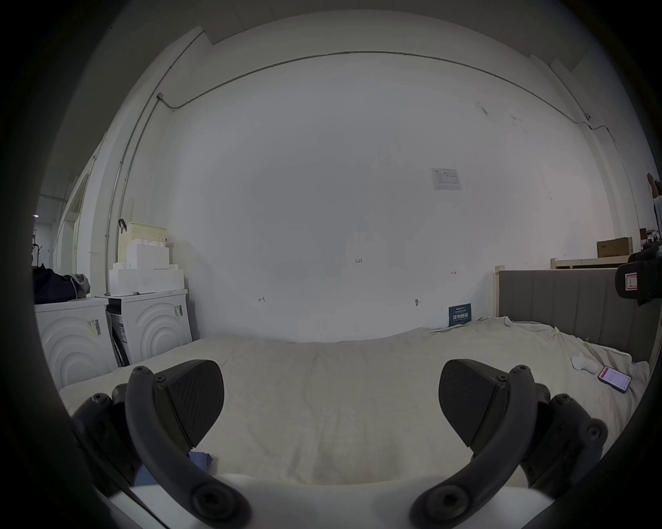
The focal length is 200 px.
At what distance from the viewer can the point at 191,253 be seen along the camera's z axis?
1299 millimetres

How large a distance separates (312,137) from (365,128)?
0.39 m

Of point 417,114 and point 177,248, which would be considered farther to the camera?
point 177,248

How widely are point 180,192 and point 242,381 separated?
5.460ft

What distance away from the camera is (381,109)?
1168 millimetres

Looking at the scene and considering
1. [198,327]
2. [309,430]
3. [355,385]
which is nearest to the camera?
[309,430]

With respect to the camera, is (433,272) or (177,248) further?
(177,248)

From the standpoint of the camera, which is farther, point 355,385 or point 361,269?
point 361,269

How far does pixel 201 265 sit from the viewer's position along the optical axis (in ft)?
4.21

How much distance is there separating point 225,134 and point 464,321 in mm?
2376

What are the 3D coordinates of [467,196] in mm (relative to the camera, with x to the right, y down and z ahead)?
(933, -472, 1089)

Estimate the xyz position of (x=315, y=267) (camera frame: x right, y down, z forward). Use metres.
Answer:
(-0.098, 0.016, 1.185)

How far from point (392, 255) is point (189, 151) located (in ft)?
6.72

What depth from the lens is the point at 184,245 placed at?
4.303 feet

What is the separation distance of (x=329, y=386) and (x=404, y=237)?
919mm

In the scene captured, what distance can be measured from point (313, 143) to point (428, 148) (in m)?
0.82

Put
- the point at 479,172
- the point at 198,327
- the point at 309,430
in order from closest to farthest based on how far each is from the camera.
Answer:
1. the point at 309,430
2. the point at 479,172
3. the point at 198,327

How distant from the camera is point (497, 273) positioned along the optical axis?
98.0 centimetres

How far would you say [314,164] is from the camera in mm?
1210

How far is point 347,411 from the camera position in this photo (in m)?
0.45

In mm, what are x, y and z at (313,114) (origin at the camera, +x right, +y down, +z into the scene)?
(-141, -1169, 1226)

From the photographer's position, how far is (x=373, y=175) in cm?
116.5

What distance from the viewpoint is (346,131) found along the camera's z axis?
3.913 ft
